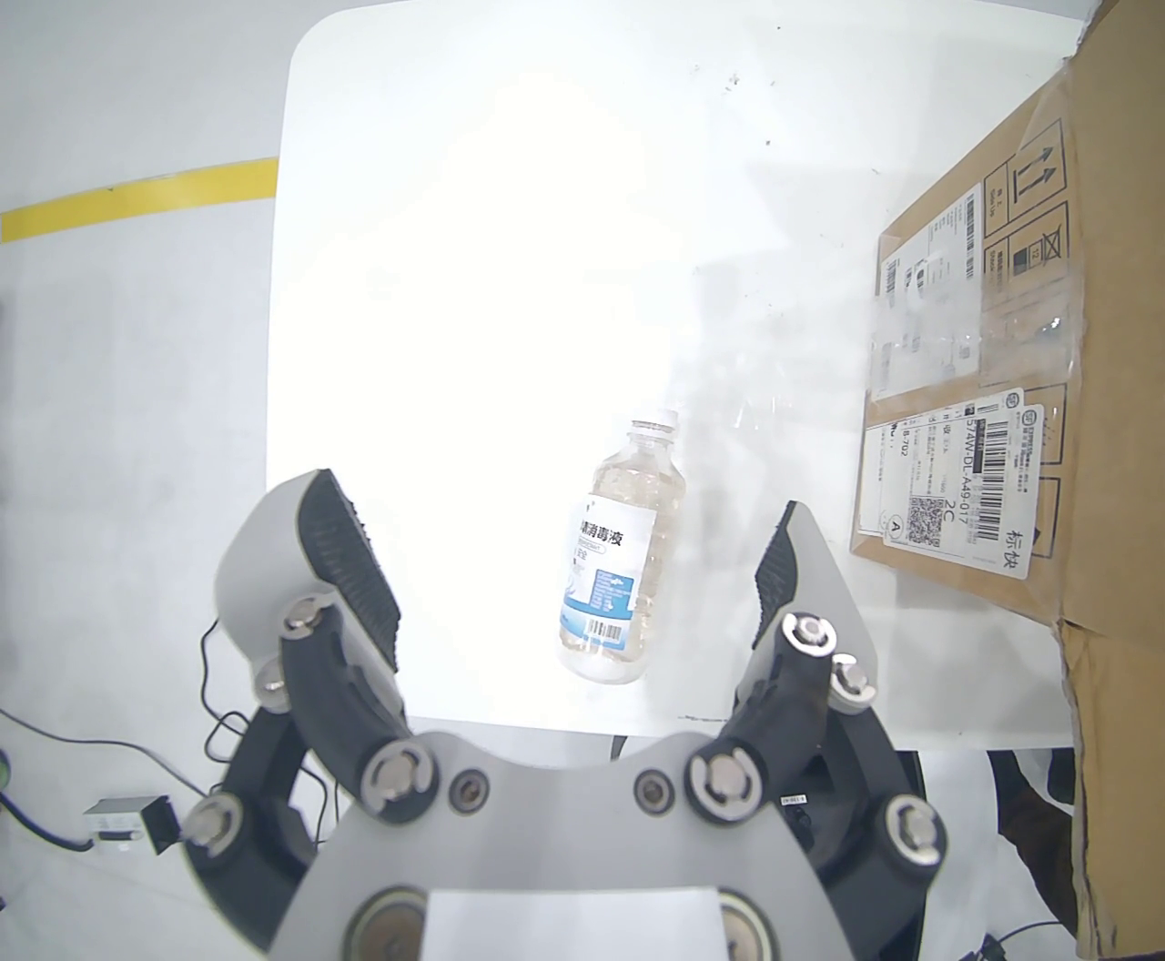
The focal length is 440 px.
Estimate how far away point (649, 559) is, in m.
0.272
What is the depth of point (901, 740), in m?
0.317
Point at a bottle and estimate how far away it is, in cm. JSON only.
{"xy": [637, 491], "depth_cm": 27.2}
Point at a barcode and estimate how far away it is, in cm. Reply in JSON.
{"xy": [988, 519], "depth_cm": 19.0}
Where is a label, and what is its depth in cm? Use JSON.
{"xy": [608, 561], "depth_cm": 26.8}
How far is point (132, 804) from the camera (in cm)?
101.2
